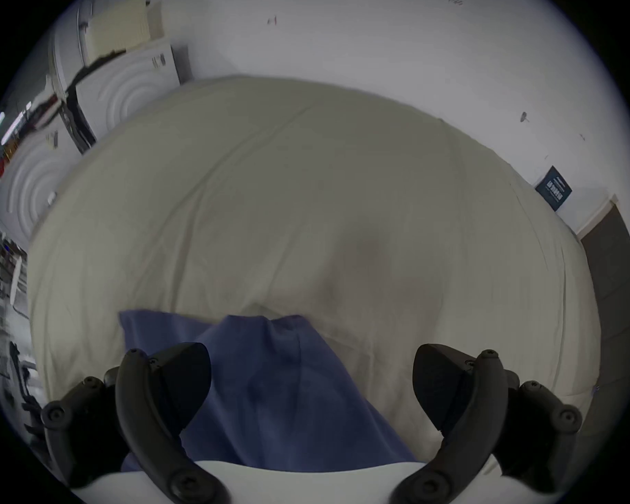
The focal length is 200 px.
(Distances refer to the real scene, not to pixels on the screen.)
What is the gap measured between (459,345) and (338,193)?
19.5 cm

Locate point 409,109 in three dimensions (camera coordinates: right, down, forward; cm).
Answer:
(23.5, -35.5, 36.5)

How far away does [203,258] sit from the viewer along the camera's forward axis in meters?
0.153

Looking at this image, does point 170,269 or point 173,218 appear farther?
point 173,218

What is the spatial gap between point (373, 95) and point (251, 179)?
1.425 ft

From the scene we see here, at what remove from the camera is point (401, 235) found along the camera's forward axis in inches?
7.12

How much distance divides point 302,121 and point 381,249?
0.775 feet

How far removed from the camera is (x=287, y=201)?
0.610 feet

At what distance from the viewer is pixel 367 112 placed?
30.8 centimetres

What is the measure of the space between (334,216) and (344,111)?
0.255 m

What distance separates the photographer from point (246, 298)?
0.142m

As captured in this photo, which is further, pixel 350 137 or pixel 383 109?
pixel 383 109

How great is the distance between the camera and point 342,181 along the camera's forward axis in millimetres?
205

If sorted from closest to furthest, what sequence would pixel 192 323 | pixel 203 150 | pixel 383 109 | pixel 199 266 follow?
pixel 192 323, pixel 199 266, pixel 203 150, pixel 383 109

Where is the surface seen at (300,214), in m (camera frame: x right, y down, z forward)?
(-0.013, -0.035, 0.180)

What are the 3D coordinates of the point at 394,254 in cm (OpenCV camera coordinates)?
(7.3, 0.2, 17.0)

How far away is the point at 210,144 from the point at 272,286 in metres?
0.228

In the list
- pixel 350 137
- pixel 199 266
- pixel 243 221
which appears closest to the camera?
pixel 199 266

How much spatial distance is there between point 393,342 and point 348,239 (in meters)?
0.096

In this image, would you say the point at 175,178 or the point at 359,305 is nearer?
the point at 359,305

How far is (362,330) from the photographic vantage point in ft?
0.457

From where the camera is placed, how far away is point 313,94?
33.5 cm

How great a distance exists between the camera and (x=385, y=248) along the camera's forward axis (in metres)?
0.172
